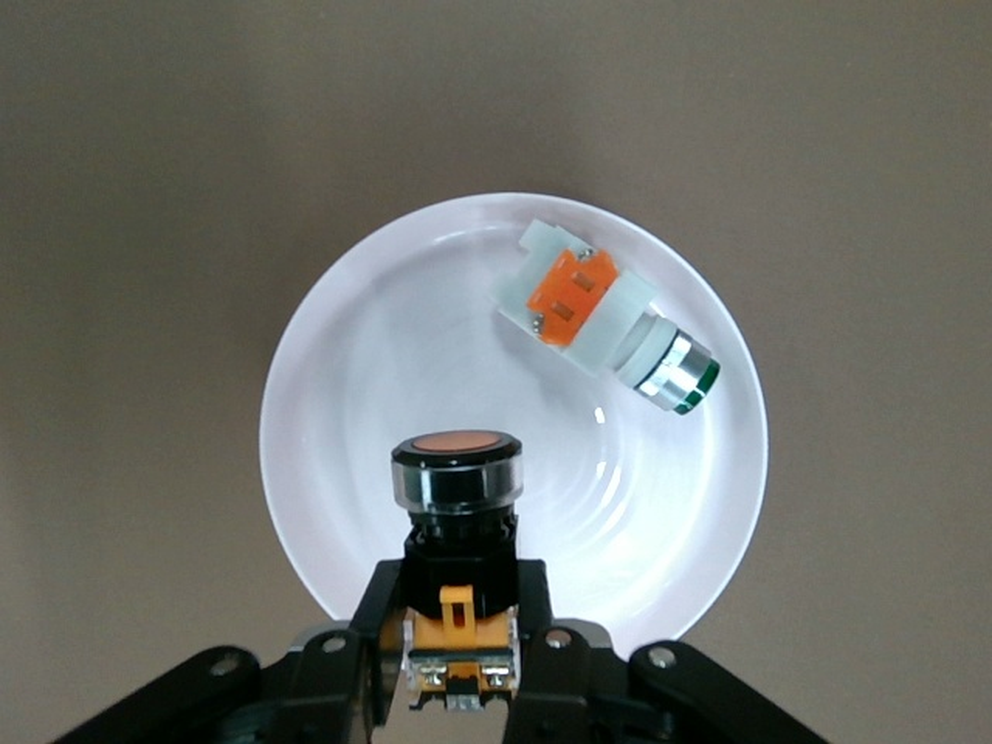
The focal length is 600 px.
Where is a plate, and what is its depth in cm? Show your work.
Location: (639, 507)
Opposite edges: (267, 383), (766, 449)
Span in pixels = sqrt((766 - 267)^2 + (449 - 383)^2) = 503 px
True span ≈ 18.4 cm
Distance from the camera = focal length * true span / span in pixels = 600 * 18.4 / 503 = 21.9 cm
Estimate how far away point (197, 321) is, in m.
0.240
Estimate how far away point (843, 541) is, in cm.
23.0
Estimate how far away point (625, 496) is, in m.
0.231
